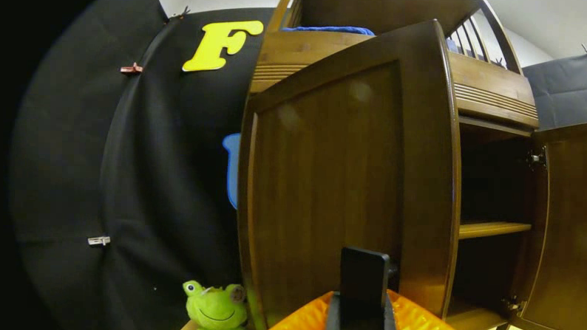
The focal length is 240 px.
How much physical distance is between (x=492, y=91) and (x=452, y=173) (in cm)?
37.6

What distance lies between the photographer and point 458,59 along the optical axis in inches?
12.85

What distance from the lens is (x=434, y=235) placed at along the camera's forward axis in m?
0.11

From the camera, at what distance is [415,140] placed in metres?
0.13

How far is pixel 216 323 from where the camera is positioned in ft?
1.21

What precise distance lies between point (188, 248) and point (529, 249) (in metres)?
1.00

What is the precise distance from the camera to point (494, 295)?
13.78 inches

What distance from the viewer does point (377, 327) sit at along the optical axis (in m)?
0.09

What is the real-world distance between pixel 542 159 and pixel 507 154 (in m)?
0.12

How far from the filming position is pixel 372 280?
10.2 cm

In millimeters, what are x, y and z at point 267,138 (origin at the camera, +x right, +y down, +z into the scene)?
(-32, -37, 292)

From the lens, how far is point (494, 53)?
102.3 cm

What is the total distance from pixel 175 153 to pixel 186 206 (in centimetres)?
21.0

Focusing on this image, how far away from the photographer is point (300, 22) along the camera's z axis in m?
0.69

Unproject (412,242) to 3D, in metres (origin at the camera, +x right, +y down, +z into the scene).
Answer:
(0.070, 0.053, 0.121)

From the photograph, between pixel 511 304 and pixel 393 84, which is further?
pixel 511 304

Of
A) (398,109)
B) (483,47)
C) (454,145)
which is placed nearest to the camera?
(454,145)

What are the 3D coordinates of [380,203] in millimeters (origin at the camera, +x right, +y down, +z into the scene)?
(56, 28, 144)

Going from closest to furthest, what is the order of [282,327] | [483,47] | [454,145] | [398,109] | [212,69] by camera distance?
[282,327] < [454,145] < [398,109] < [483,47] < [212,69]

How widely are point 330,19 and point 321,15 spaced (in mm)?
39

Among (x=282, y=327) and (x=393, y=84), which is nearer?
(x=282, y=327)

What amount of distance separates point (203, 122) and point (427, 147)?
31.32 inches

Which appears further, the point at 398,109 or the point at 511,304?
the point at 511,304
